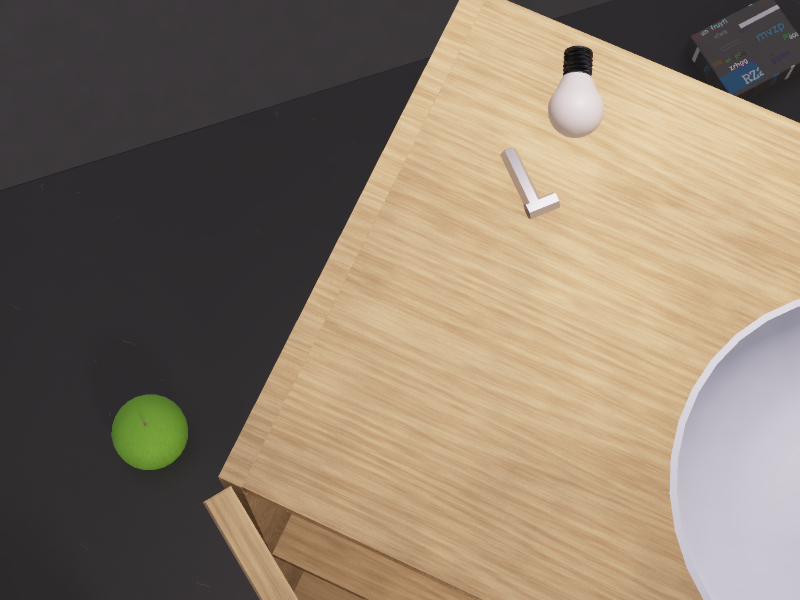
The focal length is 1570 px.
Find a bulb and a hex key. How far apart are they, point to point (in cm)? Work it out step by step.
Bulb: pixel (576, 96), depth ≈ 71.7 cm
Hex key: pixel (527, 186), depth ≈ 72.3 cm
Offset across the image ≈ 4.6 cm
Depth offset = 72.3 − 71.7 = 0.6 cm
Total distance = √(offset across the image² + depth offset²) = √(4.6² + 0.6²) = 4.6 cm
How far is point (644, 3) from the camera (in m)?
1.46
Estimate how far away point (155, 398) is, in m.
1.29
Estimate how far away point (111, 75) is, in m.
2.47
